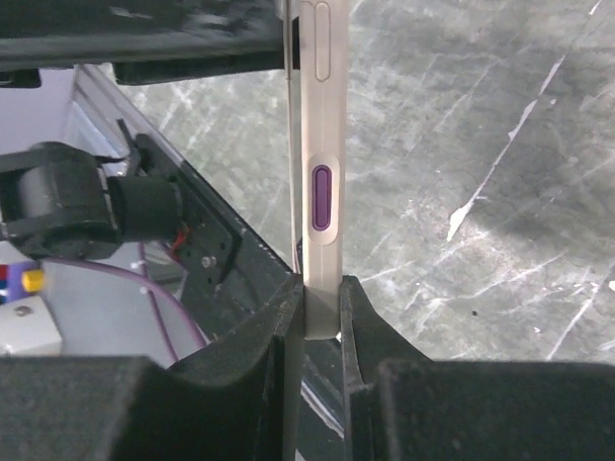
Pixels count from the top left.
nearer the camera? the spot at (305, 236) or the spot at (458, 341)

The spot at (305, 236).

Can you estimate how far the spot at (100, 233) is from the spot at (458, 341)?

11.2 inches.

Distance of the spot at (351, 364) relative to the spot at (507, 331)?

7.7 inches.

Estimate the camera's range to the spot at (595, 296).

8.1 inches.

Determine whether the spot at (507, 331) or the spot at (100, 233) is closer to the camera.

The spot at (507, 331).

Work out how far the spot at (595, 296) is from the spot at (262, 340).

7.5 inches.

